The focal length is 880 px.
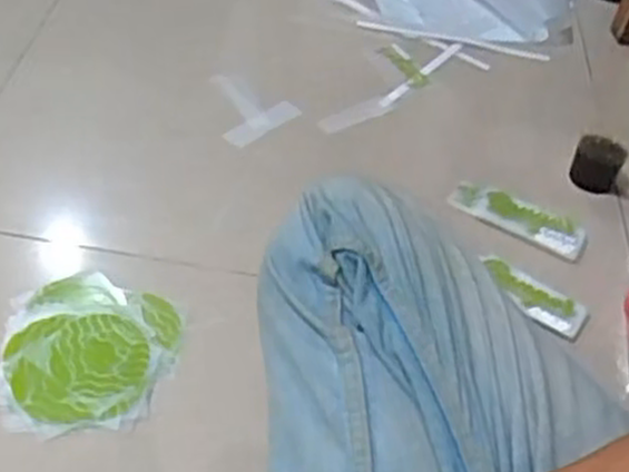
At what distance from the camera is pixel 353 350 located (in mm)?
496

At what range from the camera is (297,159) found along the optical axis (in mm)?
833

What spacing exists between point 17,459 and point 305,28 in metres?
0.637

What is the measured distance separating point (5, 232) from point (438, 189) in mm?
400

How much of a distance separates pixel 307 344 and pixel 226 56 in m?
0.604

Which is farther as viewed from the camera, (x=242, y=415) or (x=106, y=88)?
(x=106, y=88)

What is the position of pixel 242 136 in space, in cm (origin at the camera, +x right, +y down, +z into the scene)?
(-6.9, -9.5, 84.3)

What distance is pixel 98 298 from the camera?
0.660 m

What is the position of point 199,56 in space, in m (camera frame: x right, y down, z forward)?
(-0.136, -0.213, 1.046)

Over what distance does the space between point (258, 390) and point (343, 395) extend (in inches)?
5.50

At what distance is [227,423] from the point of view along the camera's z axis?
1.953 feet

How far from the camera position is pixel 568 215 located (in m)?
0.822

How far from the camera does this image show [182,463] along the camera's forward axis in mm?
574

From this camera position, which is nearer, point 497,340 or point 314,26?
point 497,340

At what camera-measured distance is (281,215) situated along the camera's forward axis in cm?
76.9

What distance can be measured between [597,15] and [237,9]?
0.470 meters

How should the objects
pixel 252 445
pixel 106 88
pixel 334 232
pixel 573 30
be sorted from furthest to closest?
pixel 573 30 > pixel 106 88 > pixel 252 445 > pixel 334 232

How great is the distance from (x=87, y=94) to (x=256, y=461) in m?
0.486

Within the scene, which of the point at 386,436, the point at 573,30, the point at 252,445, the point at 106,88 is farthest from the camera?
the point at 573,30

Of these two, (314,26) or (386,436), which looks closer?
(386,436)

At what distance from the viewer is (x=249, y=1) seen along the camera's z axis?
105.8 centimetres

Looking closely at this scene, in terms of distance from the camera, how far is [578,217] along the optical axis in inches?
32.50

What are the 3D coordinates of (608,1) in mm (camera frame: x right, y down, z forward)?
(390, -311, 1187)
